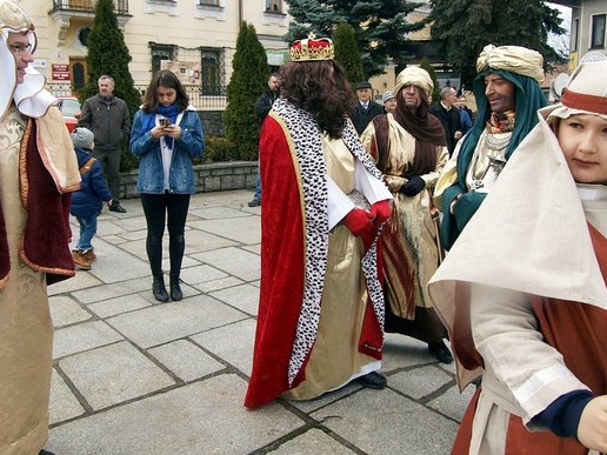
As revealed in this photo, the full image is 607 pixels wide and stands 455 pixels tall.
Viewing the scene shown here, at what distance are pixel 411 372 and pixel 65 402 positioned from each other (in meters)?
1.89

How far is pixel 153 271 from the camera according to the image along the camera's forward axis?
4550 millimetres

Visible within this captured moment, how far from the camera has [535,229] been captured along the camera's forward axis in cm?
113

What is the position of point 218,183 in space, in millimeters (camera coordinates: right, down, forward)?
(-1547, -793, 10155)

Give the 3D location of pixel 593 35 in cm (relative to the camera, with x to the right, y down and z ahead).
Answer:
(1338, -886, 2577)

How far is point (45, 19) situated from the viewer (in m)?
18.8

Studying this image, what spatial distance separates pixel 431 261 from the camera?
11.0 feet

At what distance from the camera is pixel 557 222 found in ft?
3.65

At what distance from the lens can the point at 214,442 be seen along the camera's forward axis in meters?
2.57

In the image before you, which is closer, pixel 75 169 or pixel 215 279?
pixel 75 169

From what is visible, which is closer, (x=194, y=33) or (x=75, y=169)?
(x=75, y=169)

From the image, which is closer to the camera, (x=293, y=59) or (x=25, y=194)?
(x=25, y=194)

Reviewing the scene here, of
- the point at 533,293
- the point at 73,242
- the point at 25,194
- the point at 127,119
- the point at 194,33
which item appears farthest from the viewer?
the point at 194,33

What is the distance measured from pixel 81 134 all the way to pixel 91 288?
1.74 meters

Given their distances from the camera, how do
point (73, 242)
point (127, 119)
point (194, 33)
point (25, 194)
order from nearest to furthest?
1. point (25, 194)
2. point (73, 242)
3. point (127, 119)
4. point (194, 33)

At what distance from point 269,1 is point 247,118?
50.3ft

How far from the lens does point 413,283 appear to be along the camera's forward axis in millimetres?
3355

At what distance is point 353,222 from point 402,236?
25.6 inches

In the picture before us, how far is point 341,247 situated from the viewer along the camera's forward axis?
9.65 feet

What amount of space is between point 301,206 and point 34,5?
1977 centimetres

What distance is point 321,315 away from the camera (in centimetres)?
291

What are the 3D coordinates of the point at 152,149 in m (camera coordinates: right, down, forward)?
(-1.18, -0.61, 4.36)

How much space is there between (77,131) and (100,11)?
15.3 feet
